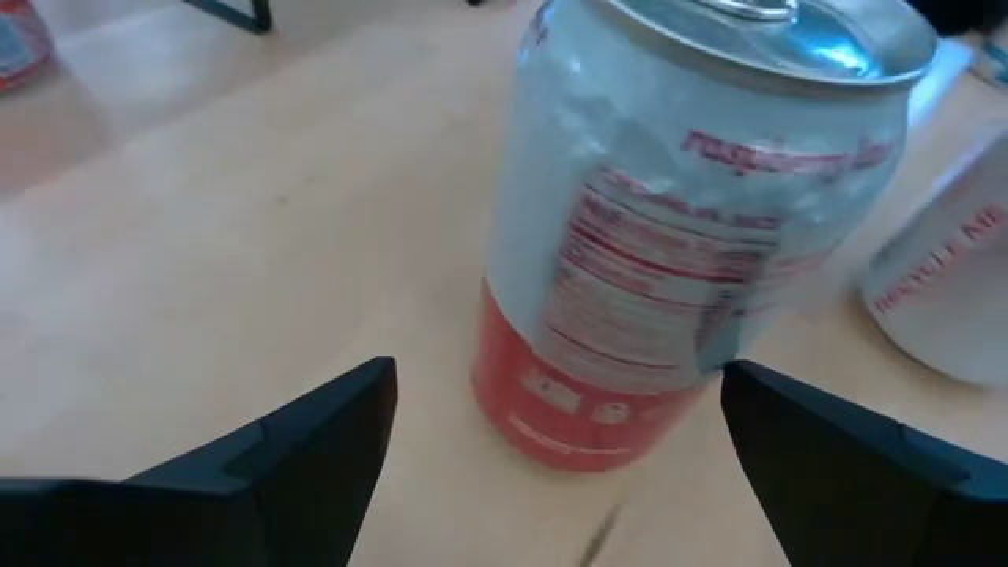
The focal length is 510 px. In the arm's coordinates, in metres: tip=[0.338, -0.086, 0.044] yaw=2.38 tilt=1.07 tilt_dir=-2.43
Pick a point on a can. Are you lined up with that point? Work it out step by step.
Can: at (676, 237)
Where the gripper would land, going straight down: (555, 378)
Gap right in the image ≈ 0.009 m
Gap up in the image ≈ 0.002 m
Image right, in the arm's axes = (cos(yaw), sin(yaw)) = (cos(2.38), sin(2.38)) = (-0.724, 0.690)
Image up, in the arm's axes = (-sin(yaw), cos(yaw)) = (-0.690, -0.724)
Move = gap right · image right + gap up · image up = 0.009 · (-0.724, 0.690) + 0.002 · (-0.690, -0.724) = (-0.008, 0.005) m
Goal = tip + move = (0.338, -0.086) + (-0.008, 0.005) = (0.330, -0.081) m
Length of the move = √((-0.008)² + 0.005²) = 0.009 m
Lined up (within 0.02 m)? 0.009 < 0.02, so yes
